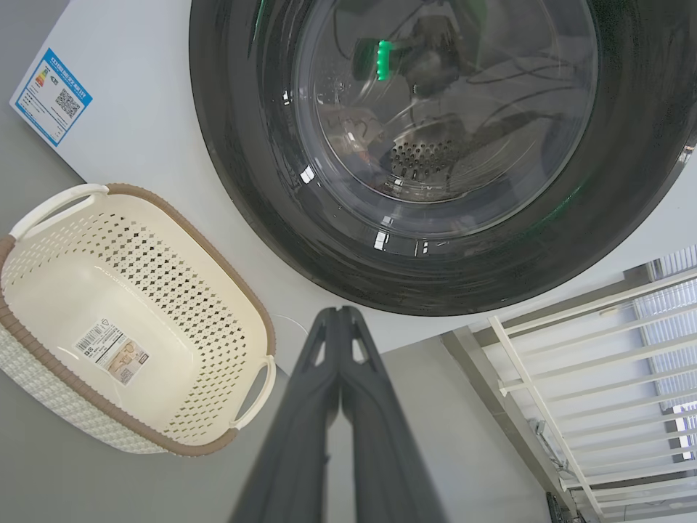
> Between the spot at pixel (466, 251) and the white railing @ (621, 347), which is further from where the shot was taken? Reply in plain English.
Of the white railing @ (621, 347) and the spot at pixel (466, 251), the one sitting further away is the white railing @ (621, 347).
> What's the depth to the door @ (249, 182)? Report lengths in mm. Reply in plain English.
From where the picture was taken, the door @ (249, 182) is about 370 millimetres away.
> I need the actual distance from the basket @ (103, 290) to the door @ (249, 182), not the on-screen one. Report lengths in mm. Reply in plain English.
A string stretched from the basket @ (103, 290) to the door @ (249, 182) would measure 243 millimetres.
